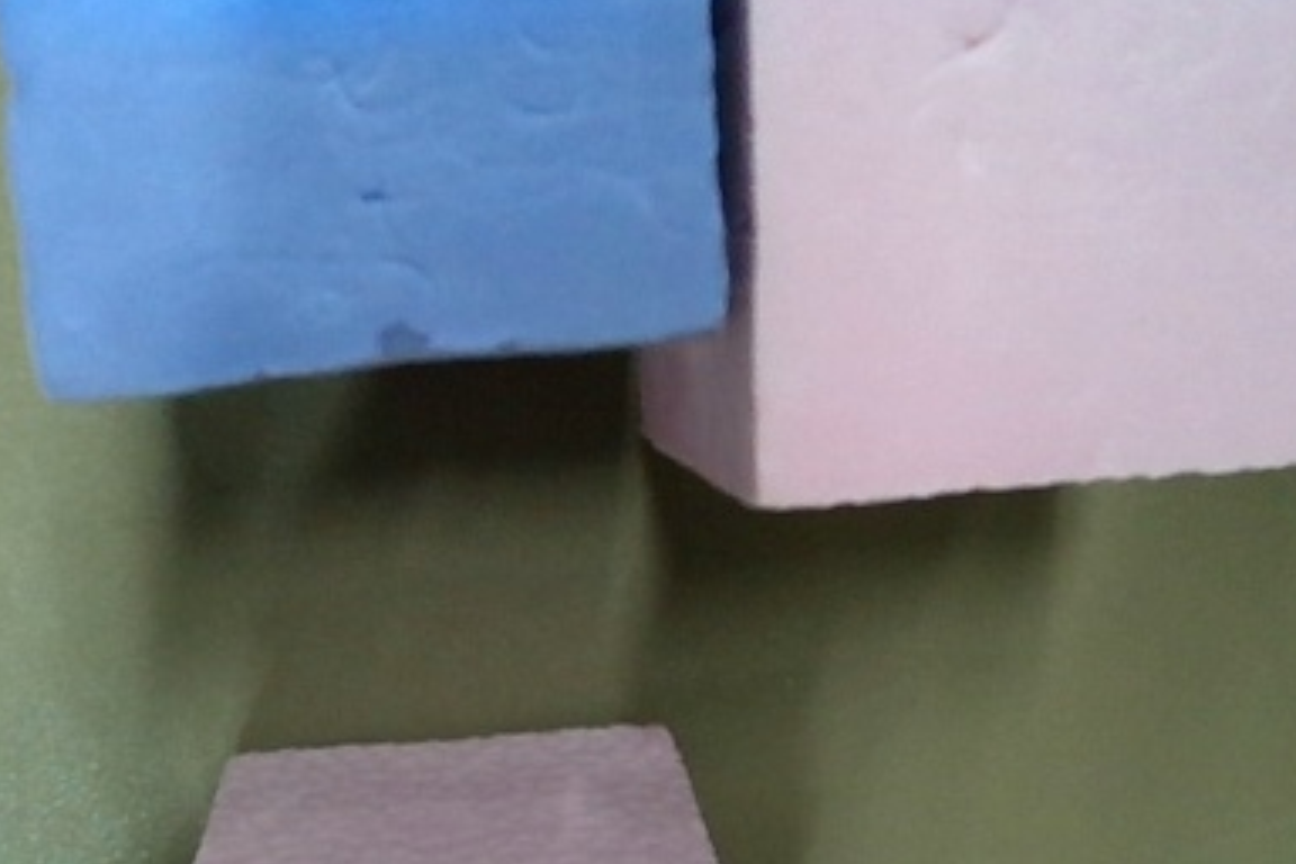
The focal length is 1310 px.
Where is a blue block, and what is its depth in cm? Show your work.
Position in the image: (349, 5)
Edges: (9, 68), (707, 25)
Span in the image = √((707 − 9)² + (68 − 25)²) = 699 px
Real span ≈ 5.8 cm
Depth = focal length × real span ÷ span in the image = 1310 × 5.8 ÷ 699 = 10.9 cm
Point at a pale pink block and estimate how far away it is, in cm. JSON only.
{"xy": [1061, 8], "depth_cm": 11.1}
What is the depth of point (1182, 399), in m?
0.119
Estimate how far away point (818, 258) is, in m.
0.113
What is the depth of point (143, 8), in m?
0.106
